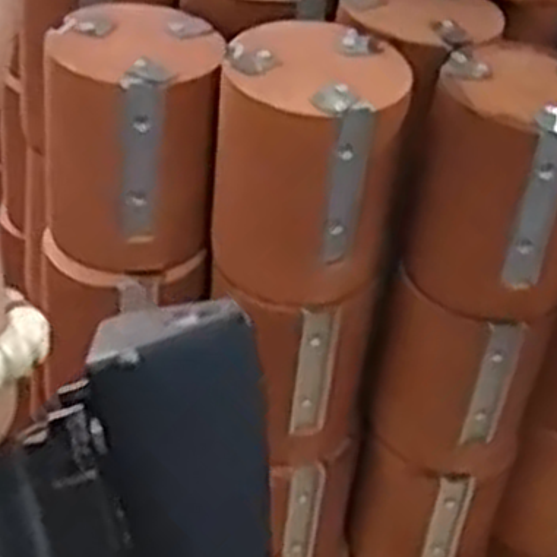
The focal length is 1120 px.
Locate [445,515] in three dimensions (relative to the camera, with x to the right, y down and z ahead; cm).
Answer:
(8.7, 12.3, 58.5)

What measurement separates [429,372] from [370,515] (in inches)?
4.24

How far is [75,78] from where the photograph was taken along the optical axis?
0.47 metres

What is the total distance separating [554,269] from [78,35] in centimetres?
23.3

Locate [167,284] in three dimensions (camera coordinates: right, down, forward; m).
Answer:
(-0.052, 0.003, 0.533)

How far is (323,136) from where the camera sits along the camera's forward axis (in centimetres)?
44.0

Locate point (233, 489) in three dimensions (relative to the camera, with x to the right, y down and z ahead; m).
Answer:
(-0.008, 0.038, 0.206)

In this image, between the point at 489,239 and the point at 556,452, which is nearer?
the point at 489,239

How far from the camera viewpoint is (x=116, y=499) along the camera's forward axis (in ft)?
0.65

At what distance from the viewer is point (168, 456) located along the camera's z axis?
200mm

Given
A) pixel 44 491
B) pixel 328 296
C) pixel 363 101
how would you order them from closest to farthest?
pixel 44 491, pixel 363 101, pixel 328 296

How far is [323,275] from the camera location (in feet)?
1.60

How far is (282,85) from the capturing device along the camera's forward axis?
1.474ft

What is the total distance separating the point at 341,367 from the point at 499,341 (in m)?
0.08

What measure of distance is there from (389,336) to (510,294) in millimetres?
70

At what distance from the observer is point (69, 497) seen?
0.19 m

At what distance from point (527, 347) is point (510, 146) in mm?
117

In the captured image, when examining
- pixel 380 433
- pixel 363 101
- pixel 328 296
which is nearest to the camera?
pixel 363 101

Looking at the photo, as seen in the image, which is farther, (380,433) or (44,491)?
(380,433)

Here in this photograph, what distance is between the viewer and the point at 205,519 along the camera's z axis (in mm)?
205

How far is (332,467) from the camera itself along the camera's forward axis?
1.886 ft

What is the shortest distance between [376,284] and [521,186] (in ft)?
0.29

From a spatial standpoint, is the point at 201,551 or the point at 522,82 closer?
the point at 201,551
